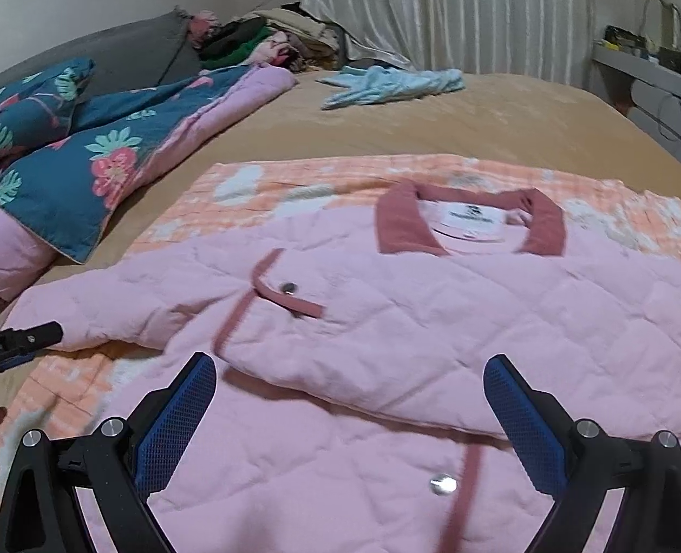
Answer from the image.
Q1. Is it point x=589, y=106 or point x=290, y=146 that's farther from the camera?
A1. point x=589, y=106

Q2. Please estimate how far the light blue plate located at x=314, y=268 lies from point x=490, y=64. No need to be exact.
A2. I can't see the light blue plate here.

